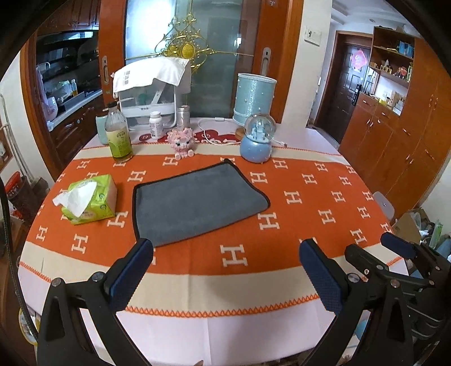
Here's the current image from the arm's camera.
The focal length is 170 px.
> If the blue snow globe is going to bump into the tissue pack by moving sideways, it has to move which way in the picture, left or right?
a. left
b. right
a. left
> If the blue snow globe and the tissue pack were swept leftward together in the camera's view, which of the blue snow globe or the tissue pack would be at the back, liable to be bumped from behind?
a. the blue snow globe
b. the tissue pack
a. the blue snow globe
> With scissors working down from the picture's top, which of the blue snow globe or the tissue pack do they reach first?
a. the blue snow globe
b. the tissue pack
a. the blue snow globe
